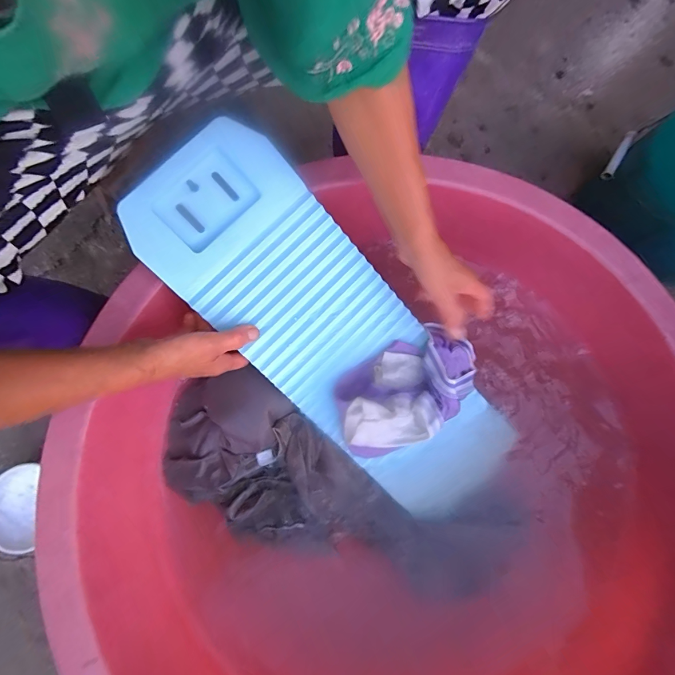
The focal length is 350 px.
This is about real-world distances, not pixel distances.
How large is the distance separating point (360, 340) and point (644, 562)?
412 mm

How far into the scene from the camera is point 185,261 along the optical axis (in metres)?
0.371

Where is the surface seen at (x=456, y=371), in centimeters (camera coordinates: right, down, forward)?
(15.1, 4.3, 44.1)

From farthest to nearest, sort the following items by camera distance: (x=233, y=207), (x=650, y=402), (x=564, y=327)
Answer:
1. (x=564, y=327)
2. (x=650, y=402)
3. (x=233, y=207)

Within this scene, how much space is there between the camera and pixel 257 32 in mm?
254

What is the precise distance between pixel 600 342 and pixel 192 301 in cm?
50.6

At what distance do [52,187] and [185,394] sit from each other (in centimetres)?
26.5

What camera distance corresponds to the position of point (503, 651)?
1.368ft

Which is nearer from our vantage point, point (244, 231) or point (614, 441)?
point (244, 231)

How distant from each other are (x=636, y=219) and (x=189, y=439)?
0.701m

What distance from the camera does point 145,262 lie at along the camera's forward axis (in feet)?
1.160

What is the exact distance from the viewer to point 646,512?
1.353 feet

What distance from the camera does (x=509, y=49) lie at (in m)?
0.671

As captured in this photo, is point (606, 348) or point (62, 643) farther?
point (606, 348)

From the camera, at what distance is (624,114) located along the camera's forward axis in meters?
0.650

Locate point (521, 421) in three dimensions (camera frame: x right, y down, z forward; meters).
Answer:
(0.244, 0.112, 0.462)

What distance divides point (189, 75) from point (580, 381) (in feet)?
1.854

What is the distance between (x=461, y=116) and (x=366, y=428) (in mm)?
604

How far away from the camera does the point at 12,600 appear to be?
1.524ft

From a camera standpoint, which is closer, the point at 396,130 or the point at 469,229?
the point at 396,130

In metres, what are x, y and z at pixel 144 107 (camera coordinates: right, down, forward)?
(-0.172, -0.205, 0.311)

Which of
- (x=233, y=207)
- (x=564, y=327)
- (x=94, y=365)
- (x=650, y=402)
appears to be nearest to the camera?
(x=94, y=365)

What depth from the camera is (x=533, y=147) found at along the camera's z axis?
628 mm
